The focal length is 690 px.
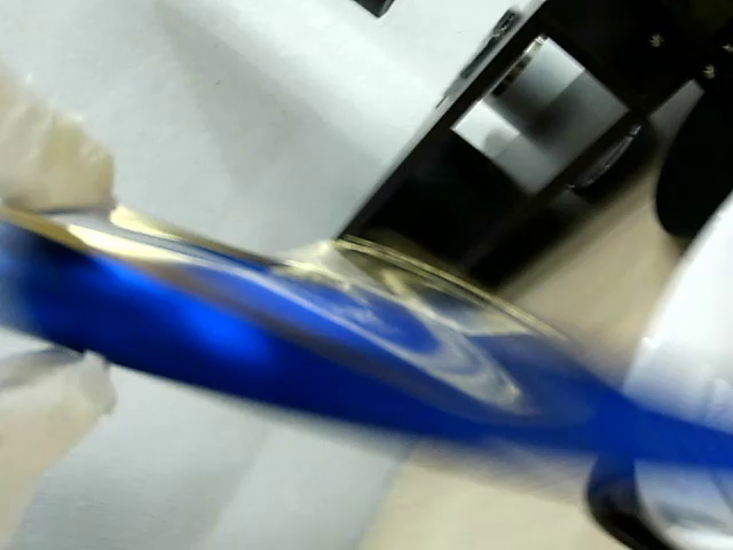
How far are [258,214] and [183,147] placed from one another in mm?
83

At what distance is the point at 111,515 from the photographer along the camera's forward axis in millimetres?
429

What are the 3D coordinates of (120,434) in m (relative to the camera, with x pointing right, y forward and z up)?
(-0.197, 0.438, -0.102)

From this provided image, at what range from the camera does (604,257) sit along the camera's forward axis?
14.42 inches

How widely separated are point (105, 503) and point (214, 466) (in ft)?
0.299

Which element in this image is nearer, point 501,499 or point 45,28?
point 501,499

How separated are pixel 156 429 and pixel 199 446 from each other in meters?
0.034

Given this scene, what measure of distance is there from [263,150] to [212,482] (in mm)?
265

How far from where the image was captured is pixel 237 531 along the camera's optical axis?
0.444 meters

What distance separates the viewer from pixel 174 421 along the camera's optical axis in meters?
0.453

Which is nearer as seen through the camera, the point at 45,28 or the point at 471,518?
the point at 471,518

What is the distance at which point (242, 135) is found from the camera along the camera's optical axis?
0.531m

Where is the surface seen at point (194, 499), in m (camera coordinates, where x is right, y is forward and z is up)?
(-0.145, 0.446, -0.148)

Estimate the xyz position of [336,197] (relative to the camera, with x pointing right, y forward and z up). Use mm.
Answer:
(-51, 560, 77)

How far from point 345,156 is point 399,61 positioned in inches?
4.33

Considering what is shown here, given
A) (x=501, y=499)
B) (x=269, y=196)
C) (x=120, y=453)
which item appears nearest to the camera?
(x=501, y=499)

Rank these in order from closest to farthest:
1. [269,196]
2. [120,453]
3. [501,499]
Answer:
[501,499] < [120,453] < [269,196]

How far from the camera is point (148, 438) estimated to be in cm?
44.6

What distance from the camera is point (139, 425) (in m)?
0.443

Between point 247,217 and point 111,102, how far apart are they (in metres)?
0.153

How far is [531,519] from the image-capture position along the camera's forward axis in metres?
0.257

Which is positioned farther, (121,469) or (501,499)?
(121,469)

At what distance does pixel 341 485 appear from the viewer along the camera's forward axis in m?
0.465
